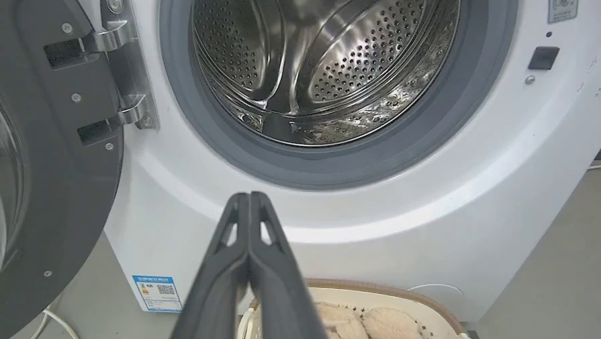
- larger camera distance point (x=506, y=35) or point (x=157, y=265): Point (x=157, y=265)
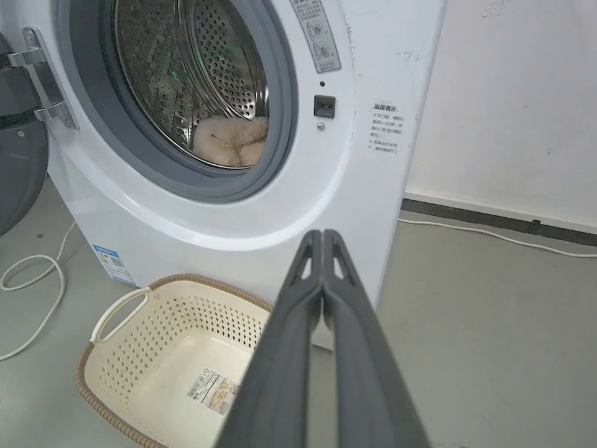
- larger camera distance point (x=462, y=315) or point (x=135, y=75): Point (x=462, y=315)
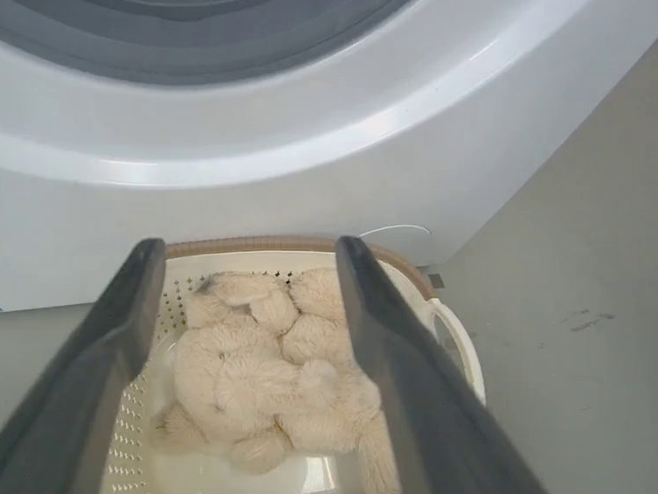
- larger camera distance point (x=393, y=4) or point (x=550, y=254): Point (x=550, y=254)
